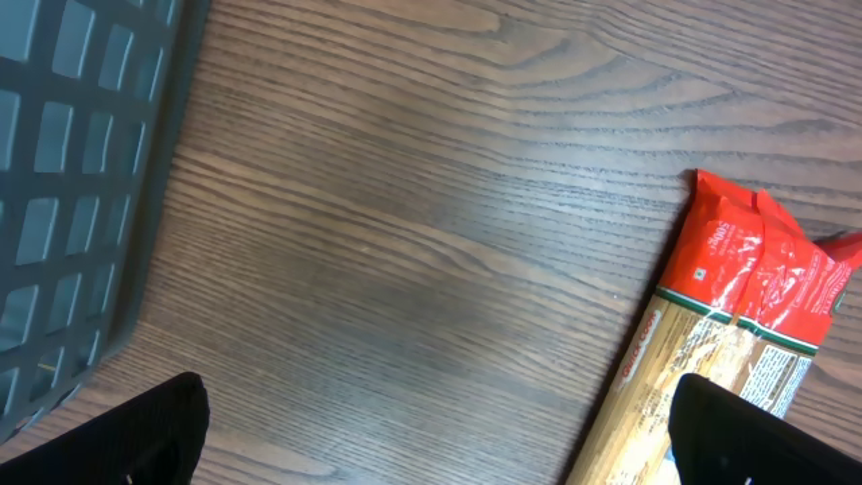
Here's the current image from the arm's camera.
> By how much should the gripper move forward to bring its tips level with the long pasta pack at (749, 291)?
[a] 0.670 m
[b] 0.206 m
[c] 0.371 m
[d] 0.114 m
[d] 0.114 m
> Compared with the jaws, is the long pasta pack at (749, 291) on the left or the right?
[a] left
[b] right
[b] right
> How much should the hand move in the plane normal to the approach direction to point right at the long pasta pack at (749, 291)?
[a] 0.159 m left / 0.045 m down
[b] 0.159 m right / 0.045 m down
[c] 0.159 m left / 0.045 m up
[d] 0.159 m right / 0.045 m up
[b] 0.159 m right / 0.045 m down
